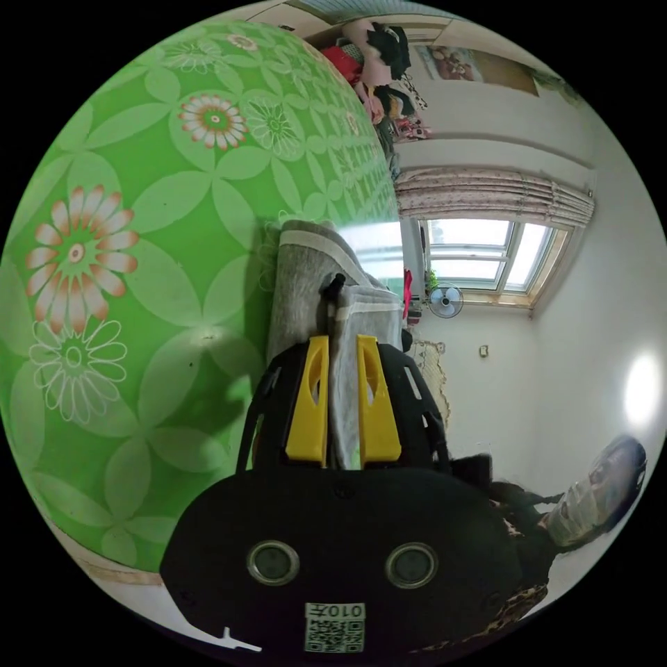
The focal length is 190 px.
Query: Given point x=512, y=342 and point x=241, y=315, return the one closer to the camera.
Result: point x=241, y=315
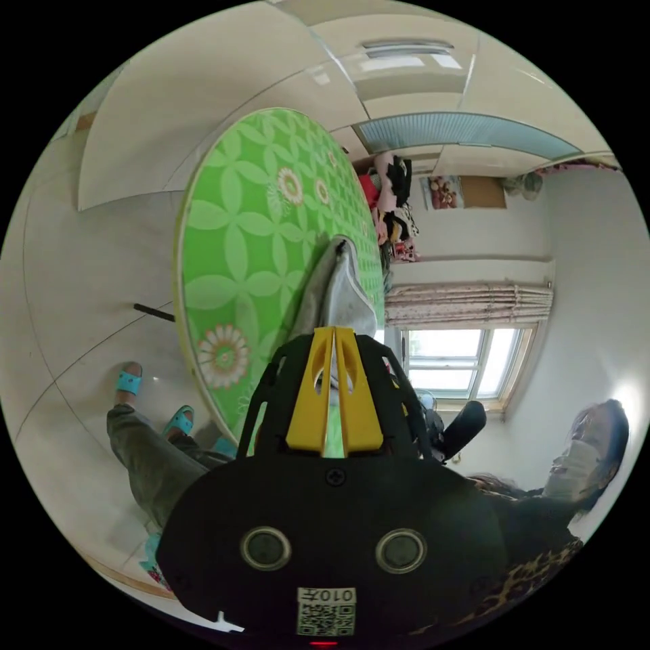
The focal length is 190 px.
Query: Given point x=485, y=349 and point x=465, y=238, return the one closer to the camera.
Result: point x=465, y=238
